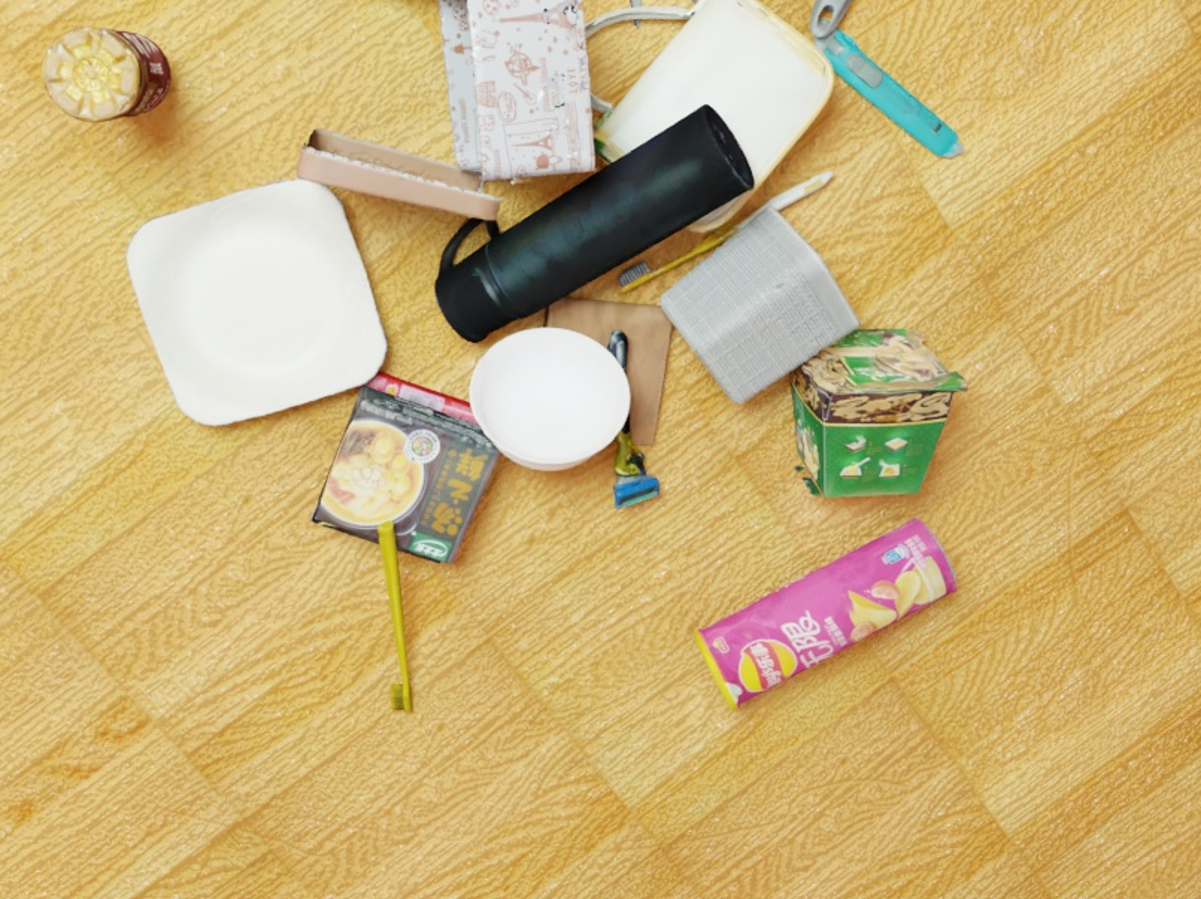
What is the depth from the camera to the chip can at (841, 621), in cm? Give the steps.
Opposite edges: (711, 670), (942, 548)
Actual span parallel to the image plane ≈ 21.4 cm
Apparent span = √((942 − 711)² + (670 − 548)²) = 261 px
Focal length ≈ 1370 px
Distance = focal length × actual span / apparent span = 1370 × 21.4 / 261 = 112.3 cm
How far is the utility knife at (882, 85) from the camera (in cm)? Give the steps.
Opposite edges: (825, 38), (954, 155)
Actual span parallel to the image plane ≈ 13.7 cm
Apparent span = √((954 − 825)² + (155 − 38)²) = 174 px
Distance = focal length × actual span / apparent span = 1370 × 13.7 / 174 = 107.9 cm
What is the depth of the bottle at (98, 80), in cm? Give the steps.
Opposite edges: (41, 74), (170, 74)
Actual span parallel to the image plane ≈ 8.5 cm
Apparent span = 170 − 41 = 129 px
Distance = focal length × actual span / apparent span = 1370 × 8.5 / 129 = 90.3 cm
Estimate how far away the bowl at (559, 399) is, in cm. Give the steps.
Opposite edges: (468, 398), (630, 398)
Actual span parallel to the image plane ≈ 12.2 cm
Apparent span = 630 − 468 = 162 px
Distance = focal length × actual span / apparent span = 1370 × 12.2 / 162 = 103.2 cm
